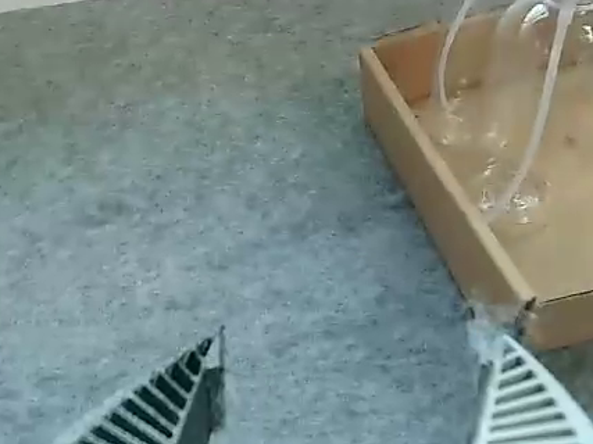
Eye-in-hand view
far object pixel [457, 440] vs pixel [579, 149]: Pixel [579, 149].
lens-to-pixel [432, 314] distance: 25.5 centimeters.
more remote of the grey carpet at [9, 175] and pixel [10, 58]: Pixel [10, 58].
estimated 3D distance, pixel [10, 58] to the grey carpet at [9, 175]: 10.8 centimeters.
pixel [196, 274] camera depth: 27.6 centimeters.
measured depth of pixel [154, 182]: 31.4 centimeters.
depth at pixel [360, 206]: 29.4 centimeters.
